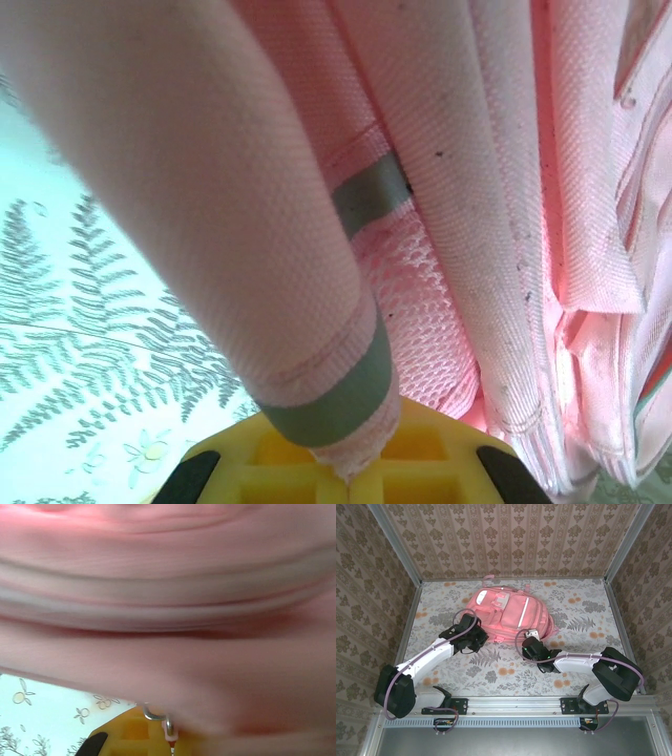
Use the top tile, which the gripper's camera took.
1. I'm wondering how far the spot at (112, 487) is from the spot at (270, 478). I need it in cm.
17.2 cm
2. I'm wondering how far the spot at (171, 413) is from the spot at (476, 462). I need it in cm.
16.8 cm
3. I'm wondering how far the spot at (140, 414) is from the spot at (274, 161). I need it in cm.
17.2 cm
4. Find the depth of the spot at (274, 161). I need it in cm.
5.2 cm
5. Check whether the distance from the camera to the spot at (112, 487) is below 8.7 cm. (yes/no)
no
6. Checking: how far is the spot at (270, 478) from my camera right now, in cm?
5.8 cm
